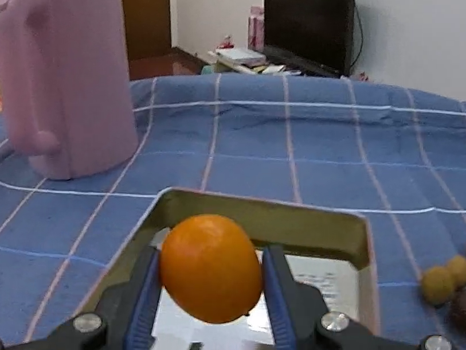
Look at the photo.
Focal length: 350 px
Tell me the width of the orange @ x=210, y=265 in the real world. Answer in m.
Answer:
0.032m
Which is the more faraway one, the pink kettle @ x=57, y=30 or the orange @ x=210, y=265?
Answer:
the pink kettle
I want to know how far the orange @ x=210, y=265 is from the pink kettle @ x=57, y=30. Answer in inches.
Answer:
11.0in
